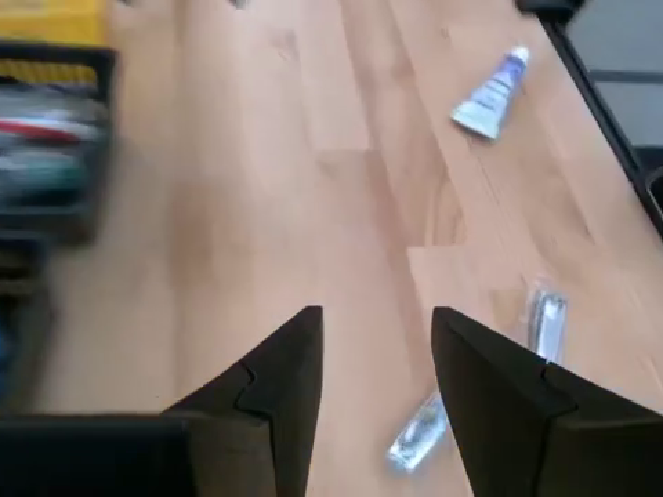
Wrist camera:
The point at (x=15, y=76) appears at a camera distance of 258 millimetres.
The point at (x=4, y=291) appears at a camera distance of 219 millimetres.
The point at (x=622, y=173) appears at a camera distance of 343 millimetres.
The point at (x=57, y=46) appears at a camera distance of 248 millimetres.
The point at (x=107, y=76) appears at a camera distance of 247 millimetres.
The point at (x=225, y=140) appears at a camera distance of 303 millimetres.
From the viewpoint of this photo, the point at (x=194, y=347) is 233 millimetres away.
